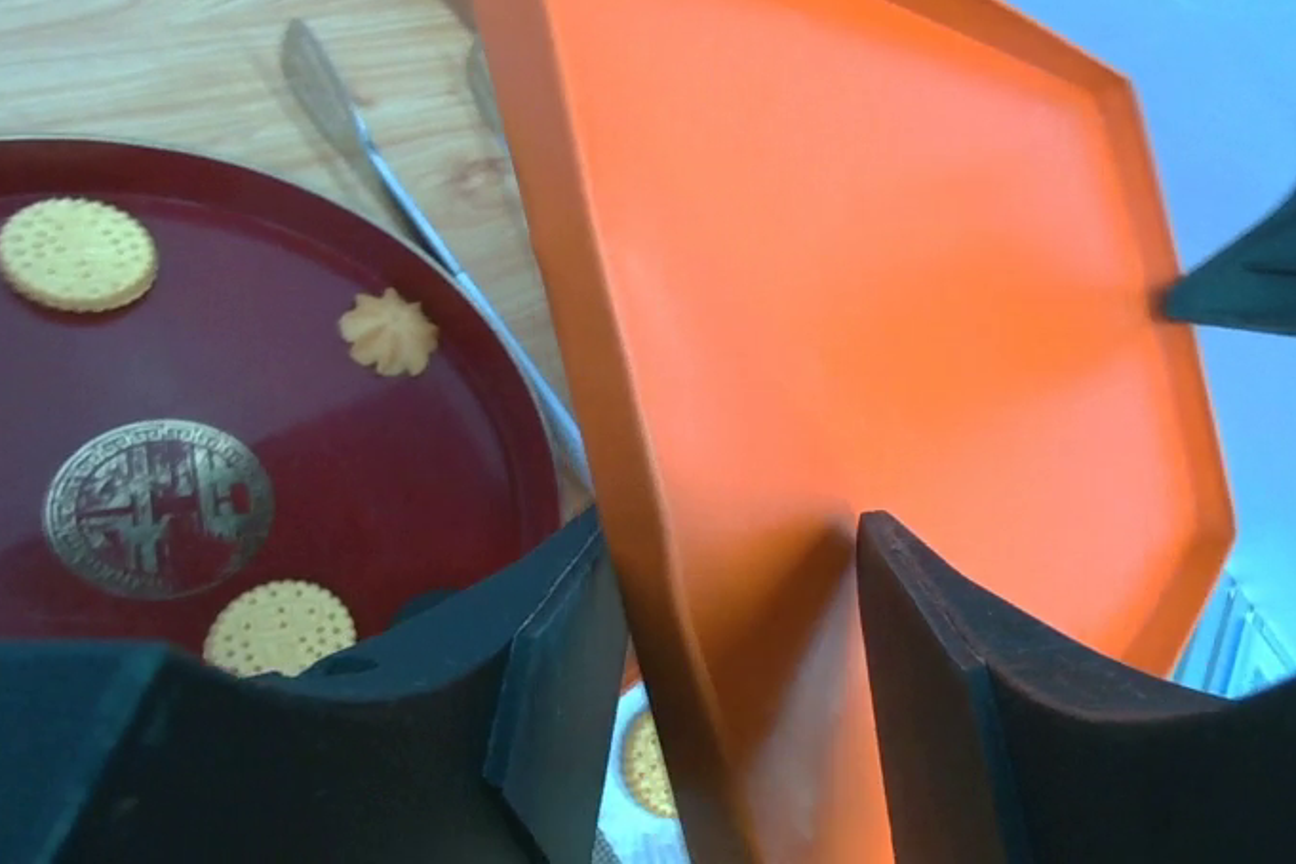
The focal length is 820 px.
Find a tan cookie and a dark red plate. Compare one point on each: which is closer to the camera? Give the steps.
Tan cookie: pixel (634, 773), depth ≈ 35.8 cm
Dark red plate: pixel (176, 455), depth ≈ 31.6 cm
Compare the depths: 31.6 < 35.8
Closer to the camera: dark red plate
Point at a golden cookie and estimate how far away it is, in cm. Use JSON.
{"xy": [75, 250], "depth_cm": 31.5}
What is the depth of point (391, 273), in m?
0.388
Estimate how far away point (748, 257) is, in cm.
15.1
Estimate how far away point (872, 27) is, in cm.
20.9
